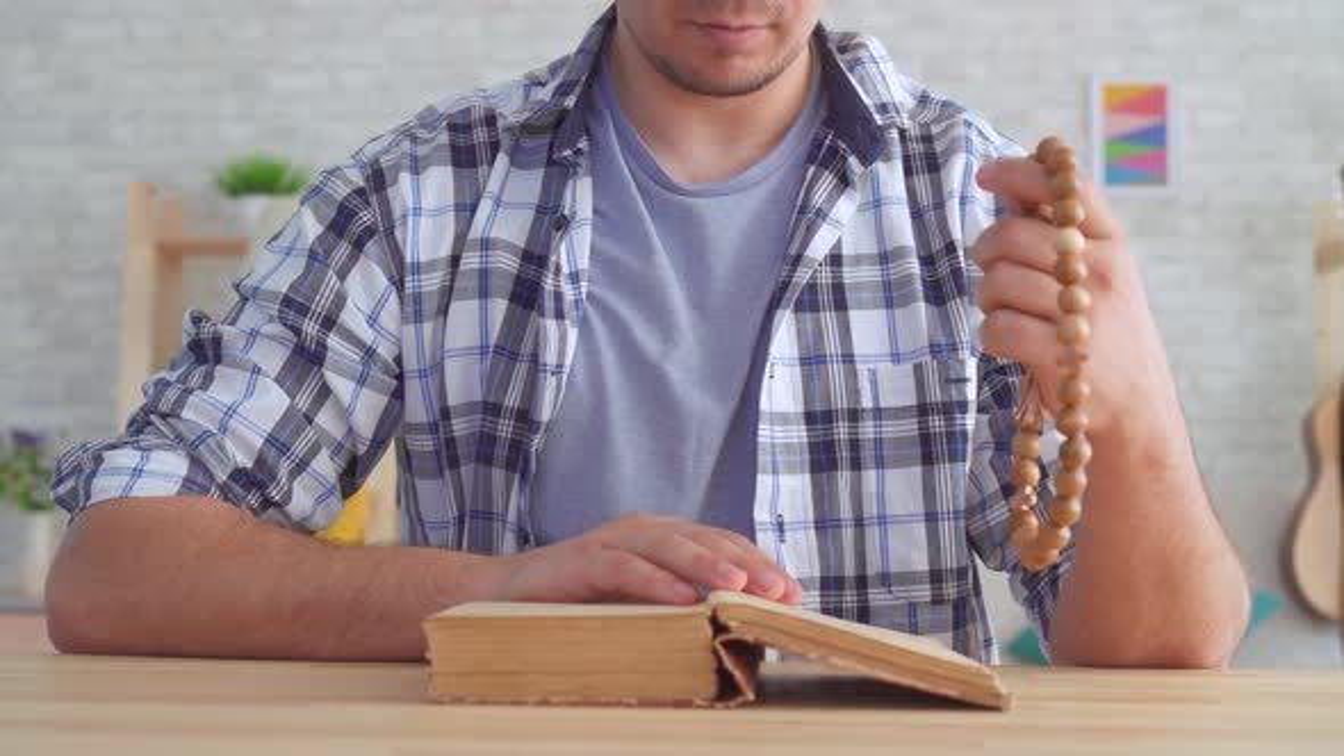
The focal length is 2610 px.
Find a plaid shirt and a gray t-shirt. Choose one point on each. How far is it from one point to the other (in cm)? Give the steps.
Plaid shirt: at (500, 333), depth ≈ 189.3 cm
Gray t-shirt: at (668, 333), depth ≈ 188.5 cm
Offset in the image plane ≈ 12.2 cm
Depth offset = 189.3 - 188.5 = 0.8 cm
Total distance = sqrt(offset in the image plane^2 + depth offset^2) = sqrt(12.2^2 + 0.8^2) = 12.2 cm
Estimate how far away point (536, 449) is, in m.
1.869
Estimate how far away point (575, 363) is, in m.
1.885
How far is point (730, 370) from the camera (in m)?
1.881
